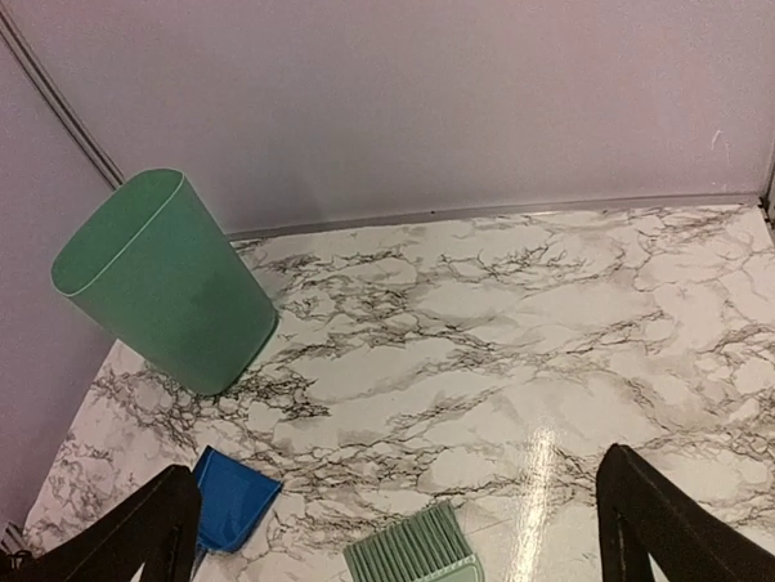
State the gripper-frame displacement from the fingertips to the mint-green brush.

Travel 4.1 cm to the right, 30.8 cm down and 14.9 cm forward.

